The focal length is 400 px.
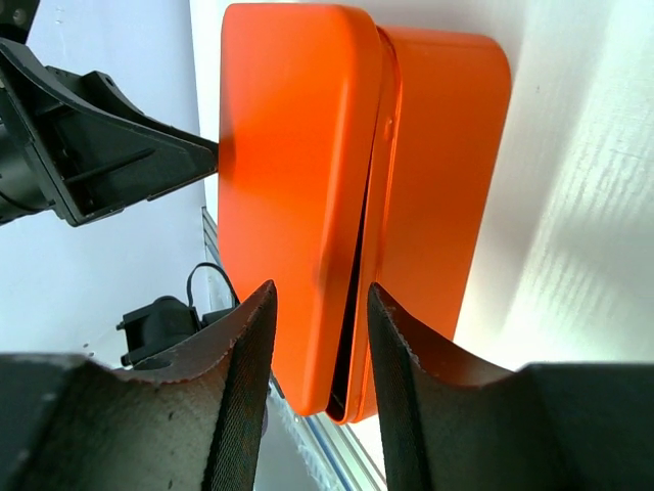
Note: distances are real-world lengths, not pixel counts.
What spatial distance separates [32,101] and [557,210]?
0.258 metres

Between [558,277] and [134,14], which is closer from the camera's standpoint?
[558,277]

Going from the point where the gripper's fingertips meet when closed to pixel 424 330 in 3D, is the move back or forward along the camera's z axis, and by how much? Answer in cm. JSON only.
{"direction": "back", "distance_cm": 5.0}

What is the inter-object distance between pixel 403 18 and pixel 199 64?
0.472 metres

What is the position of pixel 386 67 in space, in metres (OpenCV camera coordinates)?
(0.018, -0.056, 0.126)

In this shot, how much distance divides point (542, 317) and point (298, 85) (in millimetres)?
128

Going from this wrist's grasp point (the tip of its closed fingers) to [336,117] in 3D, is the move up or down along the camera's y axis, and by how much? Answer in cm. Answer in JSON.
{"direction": "up", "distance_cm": 5.8}

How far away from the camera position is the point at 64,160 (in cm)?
22.2

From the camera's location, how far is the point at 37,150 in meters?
0.215

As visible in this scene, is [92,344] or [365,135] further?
[92,344]

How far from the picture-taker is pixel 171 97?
25.02 inches

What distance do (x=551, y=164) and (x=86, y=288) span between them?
2.524 ft

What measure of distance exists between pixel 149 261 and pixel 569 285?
730mm

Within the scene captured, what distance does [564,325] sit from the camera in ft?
0.477

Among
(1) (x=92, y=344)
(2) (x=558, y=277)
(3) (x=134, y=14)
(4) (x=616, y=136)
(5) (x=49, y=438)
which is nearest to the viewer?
(5) (x=49, y=438)

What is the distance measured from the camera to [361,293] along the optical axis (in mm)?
156

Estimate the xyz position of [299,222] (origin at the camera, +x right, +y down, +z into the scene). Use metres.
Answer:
(-0.012, -0.009, 0.161)

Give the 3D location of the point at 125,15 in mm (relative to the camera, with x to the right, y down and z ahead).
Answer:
(-289, -326, 563)

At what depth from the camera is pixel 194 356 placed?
3.20 inches

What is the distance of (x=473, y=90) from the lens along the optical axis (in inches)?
5.51

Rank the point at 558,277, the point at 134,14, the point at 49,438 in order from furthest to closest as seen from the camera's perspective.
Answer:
the point at 134,14 > the point at 558,277 > the point at 49,438

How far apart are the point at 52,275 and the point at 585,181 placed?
773 millimetres

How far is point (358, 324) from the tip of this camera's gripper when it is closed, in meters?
0.022

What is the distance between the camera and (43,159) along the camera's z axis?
215 mm

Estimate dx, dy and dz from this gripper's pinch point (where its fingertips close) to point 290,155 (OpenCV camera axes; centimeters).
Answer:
(-1.3, -5.4, 1.2)

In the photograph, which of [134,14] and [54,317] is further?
[54,317]

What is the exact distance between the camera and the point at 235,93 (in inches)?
8.78
